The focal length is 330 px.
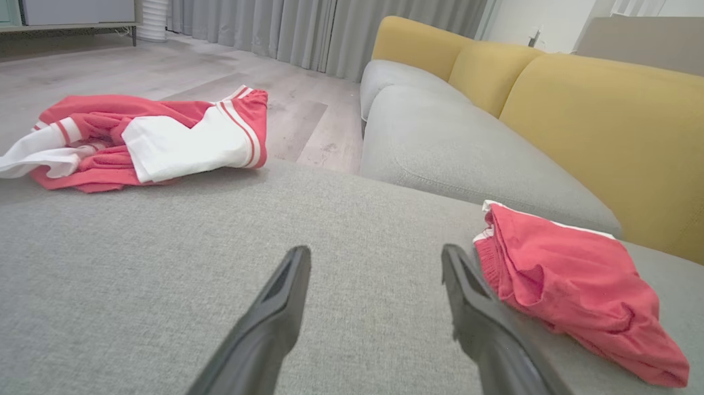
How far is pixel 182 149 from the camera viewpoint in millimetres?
317

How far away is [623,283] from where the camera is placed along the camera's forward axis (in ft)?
0.782

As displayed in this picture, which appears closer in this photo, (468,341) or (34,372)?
(468,341)

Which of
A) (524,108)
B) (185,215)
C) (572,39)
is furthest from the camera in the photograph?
(572,39)

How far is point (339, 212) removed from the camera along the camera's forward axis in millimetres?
336

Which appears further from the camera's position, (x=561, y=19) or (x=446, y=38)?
(x=446, y=38)

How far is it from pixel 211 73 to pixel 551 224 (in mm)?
2533

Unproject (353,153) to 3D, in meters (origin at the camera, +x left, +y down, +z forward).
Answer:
(-0.010, -0.208, 1.627)

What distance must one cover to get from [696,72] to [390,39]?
6.908ft

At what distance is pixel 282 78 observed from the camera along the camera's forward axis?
112.33 inches

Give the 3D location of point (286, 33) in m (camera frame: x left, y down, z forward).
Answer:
(0.642, -1.640, 3.509)

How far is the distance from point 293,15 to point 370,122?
8.781 feet

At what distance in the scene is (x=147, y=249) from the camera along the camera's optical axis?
0.239 meters

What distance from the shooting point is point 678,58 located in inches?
41.64

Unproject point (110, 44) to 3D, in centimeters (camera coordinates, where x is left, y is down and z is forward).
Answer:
(168.7, -106.6, 246.4)

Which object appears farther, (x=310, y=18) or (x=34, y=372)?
(x=310, y=18)

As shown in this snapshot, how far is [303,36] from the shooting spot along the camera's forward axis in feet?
11.536

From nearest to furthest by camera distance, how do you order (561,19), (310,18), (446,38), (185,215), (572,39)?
(185,215) < (572,39) < (561,19) < (446,38) < (310,18)

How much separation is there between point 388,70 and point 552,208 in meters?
1.635

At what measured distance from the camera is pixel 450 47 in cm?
263.4

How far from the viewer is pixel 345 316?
8.61 inches

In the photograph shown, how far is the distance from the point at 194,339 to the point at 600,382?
0.891 ft

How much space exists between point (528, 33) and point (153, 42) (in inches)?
113.17
